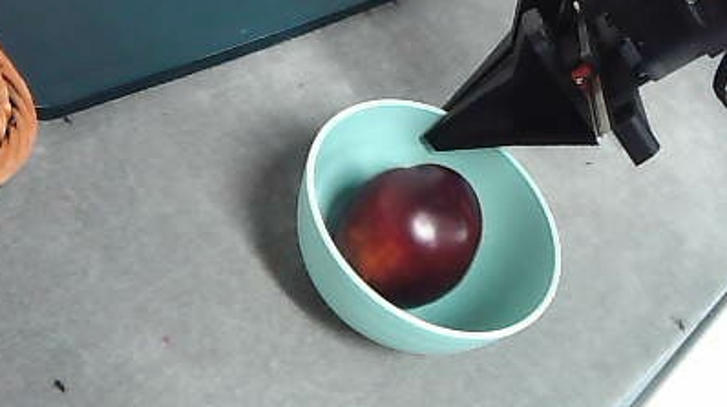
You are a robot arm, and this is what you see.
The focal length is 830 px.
- Does the bowl @ <506, 291> measure wider than 20 centimetres across? Reply YES or NO.
- NO.
